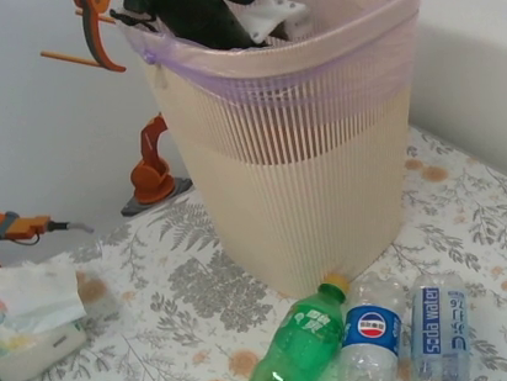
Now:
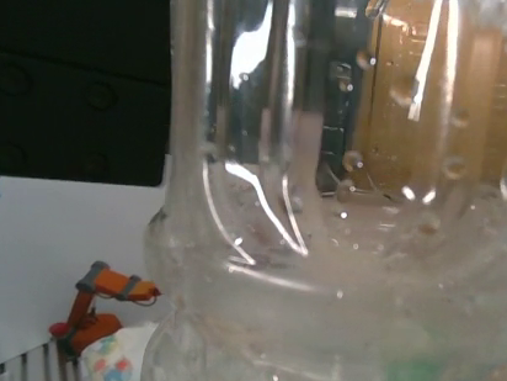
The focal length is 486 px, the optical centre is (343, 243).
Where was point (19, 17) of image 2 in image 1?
out of view
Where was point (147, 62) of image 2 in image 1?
moved
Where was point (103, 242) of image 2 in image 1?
out of view
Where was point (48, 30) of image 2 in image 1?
out of view
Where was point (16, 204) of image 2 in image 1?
out of view
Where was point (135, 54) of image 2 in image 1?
moved
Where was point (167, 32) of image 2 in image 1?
moved
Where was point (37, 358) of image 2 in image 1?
out of view
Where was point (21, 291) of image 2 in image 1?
out of view
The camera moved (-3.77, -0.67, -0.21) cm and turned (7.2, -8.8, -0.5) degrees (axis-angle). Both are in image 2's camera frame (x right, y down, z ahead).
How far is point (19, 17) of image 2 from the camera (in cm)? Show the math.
In image 1: out of view, so can't triangulate
Estimated depth: about 9.1 cm
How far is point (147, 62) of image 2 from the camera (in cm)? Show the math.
In image 1: it moved, so can't triangulate
Estimated depth: about 10.8 cm
